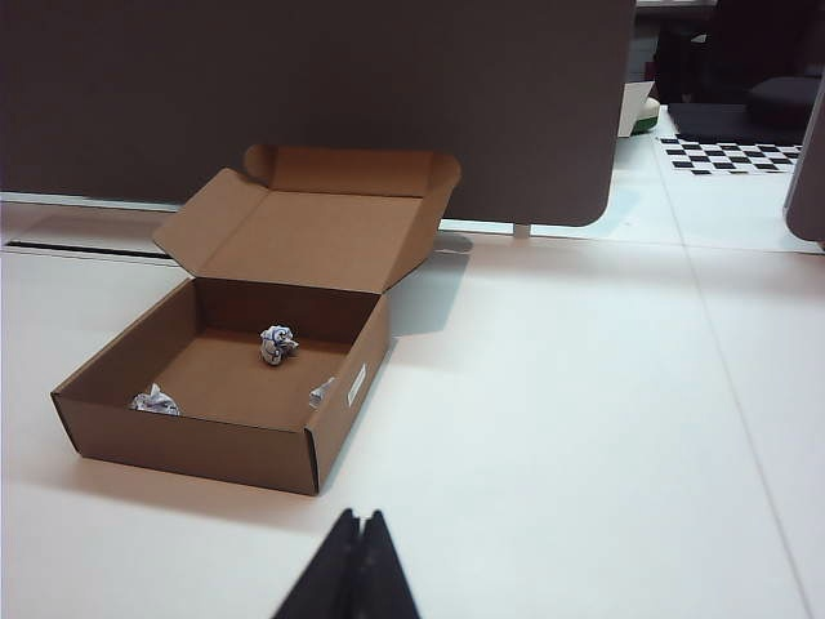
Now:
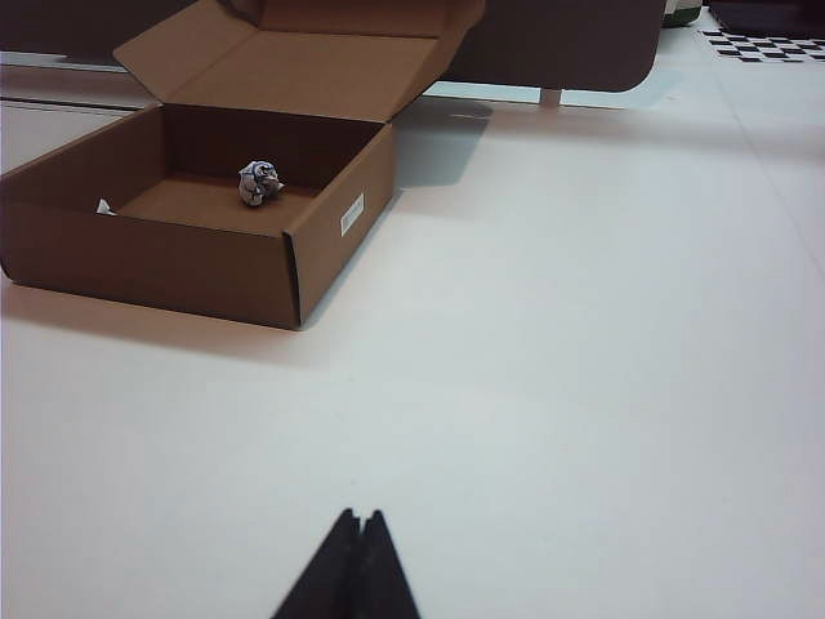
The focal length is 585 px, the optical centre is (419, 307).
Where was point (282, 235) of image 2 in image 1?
[304, 430]
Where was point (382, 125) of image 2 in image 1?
[379, 296]
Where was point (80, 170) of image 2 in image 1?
[131, 351]
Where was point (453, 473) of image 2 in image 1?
out of view
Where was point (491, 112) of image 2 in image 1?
[472, 246]
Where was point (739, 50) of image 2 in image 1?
[691, 161]
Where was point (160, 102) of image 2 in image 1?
[192, 275]
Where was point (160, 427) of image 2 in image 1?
[215, 596]
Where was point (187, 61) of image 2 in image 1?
[212, 232]
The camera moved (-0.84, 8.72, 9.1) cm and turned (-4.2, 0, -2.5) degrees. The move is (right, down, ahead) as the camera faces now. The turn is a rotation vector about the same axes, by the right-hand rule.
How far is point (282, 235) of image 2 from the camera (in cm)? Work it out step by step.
In image 1: (304, 430)
Lens distortion: small
Corrected for the turn = (304, 430) rotated by (4.2, 0, 2.5) degrees = (301, 381)
Parallax in y = 381 - 235 = 146 px
Pixels from centre = 381 - 307 = 74 px
Depth = (focal length * move down - pixels from centre * move ahead) / parallax = (585 * 8.72 - 74 * 9.1) / 146 = (5101.2 - 673.4) / 146 = 4427.8 / 146 = 30.3 cm
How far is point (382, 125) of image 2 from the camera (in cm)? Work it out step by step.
In image 1: (379, 296)
Lens distortion: small
Corrected for the turn = (379, 296) rotated by (4.2, 0, 2.5) degrees = (380, 251)
Parallax in y = 251 - 125 = 126 px
Pixels from centre = 251 - 307 = -56 px
Depth = (focal length * move down - pixels from centre * move ahead) / parallax = (585 * 8.72 - (-56) * 9.1) / 126 = (5101.2 - (-509.6)) / 126 = 5610.8 / 126 = 44.5 cm
